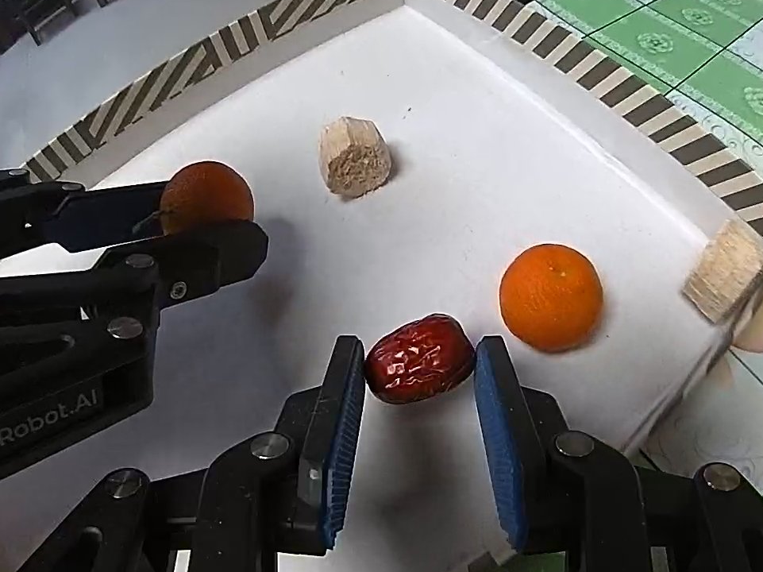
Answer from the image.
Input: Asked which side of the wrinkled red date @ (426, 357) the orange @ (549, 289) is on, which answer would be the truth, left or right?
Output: Right
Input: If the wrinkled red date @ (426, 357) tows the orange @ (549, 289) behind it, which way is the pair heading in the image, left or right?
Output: Left
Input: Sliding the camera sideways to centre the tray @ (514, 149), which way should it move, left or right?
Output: Right
